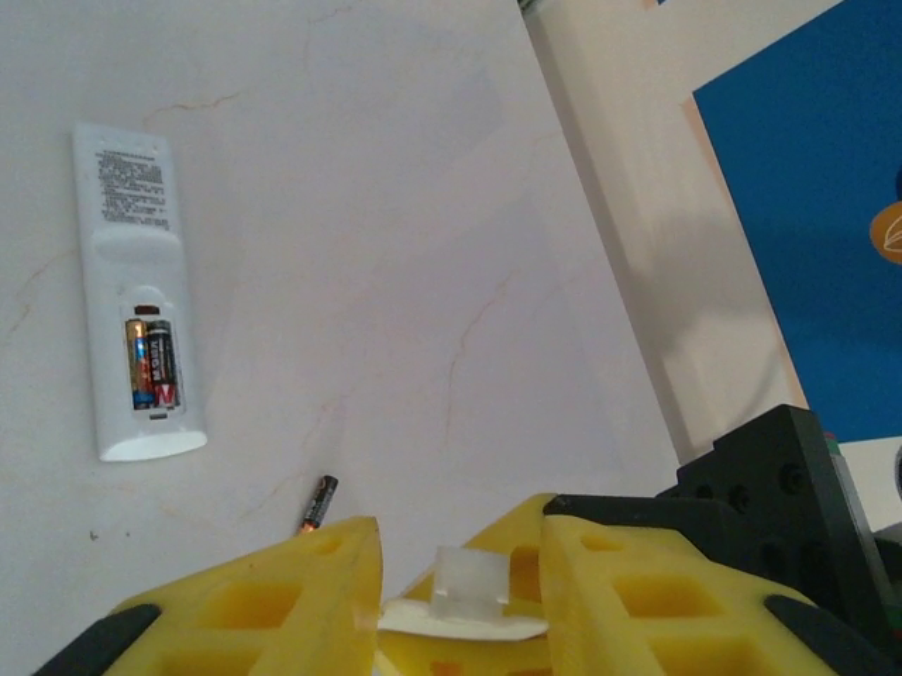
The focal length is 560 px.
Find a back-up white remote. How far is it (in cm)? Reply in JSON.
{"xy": [148, 411], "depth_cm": 27.0}
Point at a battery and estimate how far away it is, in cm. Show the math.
Location: (136, 330)
Opposite edges: (135, 319), (144, 408)
Size in pixels = √((144 − 135)² + (408 − 319)²) = 89 px
Actual size ≈ 4.5 cm
Distance from the camera = focal length × actual size / size in pixels = 560 × 4.5 / 89 = 28.3 cm
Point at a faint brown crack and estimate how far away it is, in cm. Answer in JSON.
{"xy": [499, 295], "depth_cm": 49.9}
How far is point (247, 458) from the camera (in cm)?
31.5
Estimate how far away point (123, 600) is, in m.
0.26
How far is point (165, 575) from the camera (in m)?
0.27
